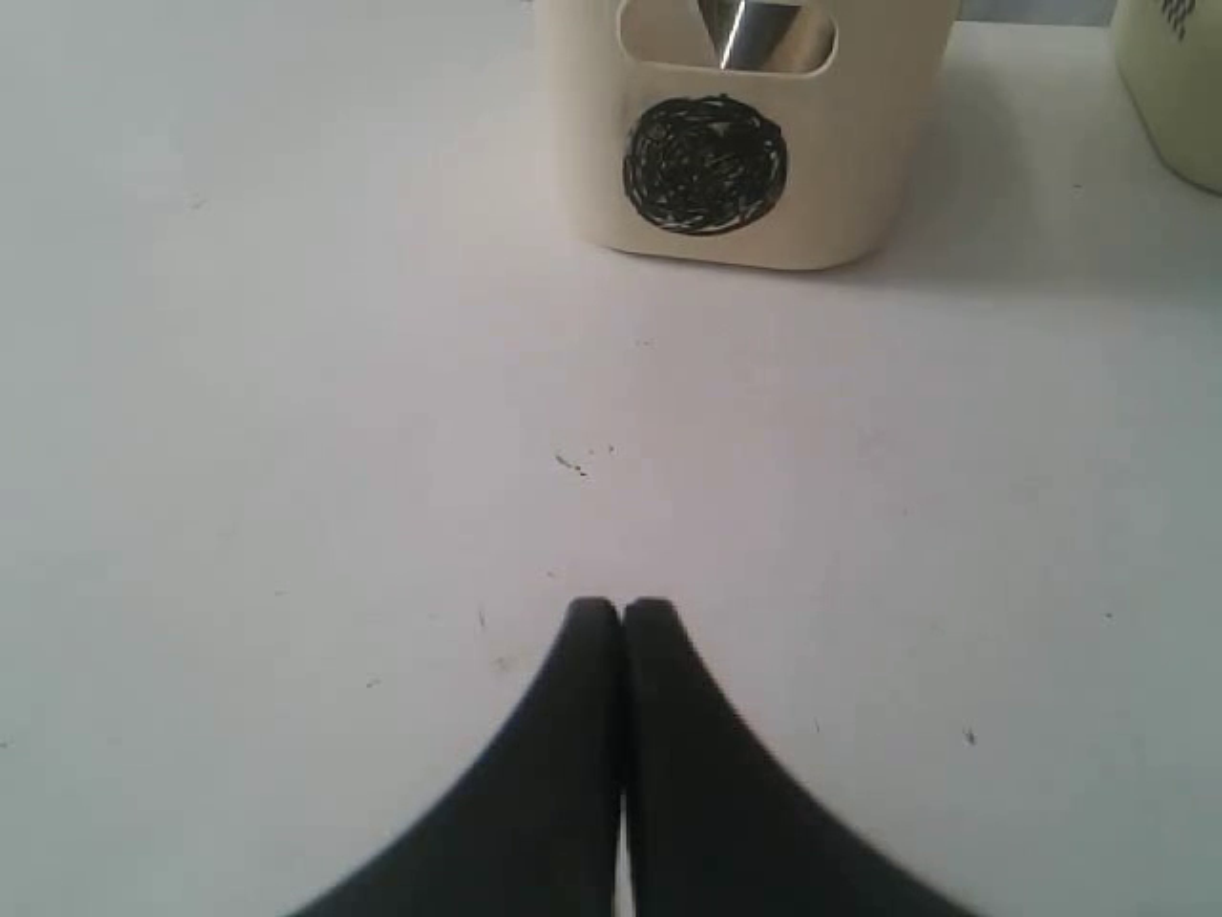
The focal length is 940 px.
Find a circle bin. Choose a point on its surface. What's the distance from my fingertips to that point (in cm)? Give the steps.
Where the fingertips would meet: pixel (620, 666), depth ≈ 12.0 cm
Circle bin: pixel (711, 148), depth ≈ 37.4 cm
Ahead = object depth − fingertip depth = 37.4 − 12.0 = 25.4 cm
Right of the fingertips ≈ 3.9 cm
Down from the fingertips ≈ -13.8 cm
Straight-line distance = √(ahead² + right² + down²) = √(25.4² + 3.9² + (-13.8)²) = 29.2 cm
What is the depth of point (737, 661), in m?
0.273
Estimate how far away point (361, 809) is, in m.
0.239
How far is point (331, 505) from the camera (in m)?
0.317
